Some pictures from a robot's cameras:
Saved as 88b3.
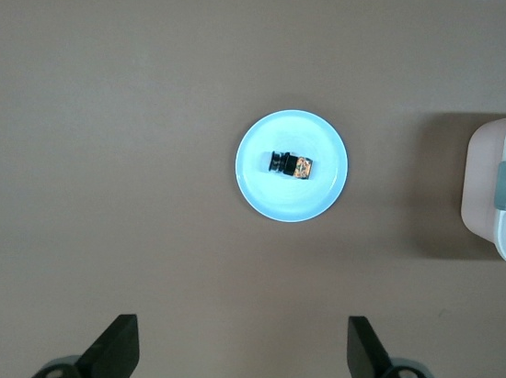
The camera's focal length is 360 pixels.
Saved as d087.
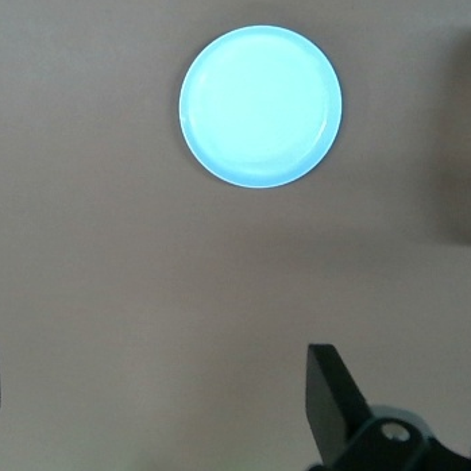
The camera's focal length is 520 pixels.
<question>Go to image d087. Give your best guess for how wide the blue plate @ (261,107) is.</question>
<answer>About 0.187 meters.</answer>
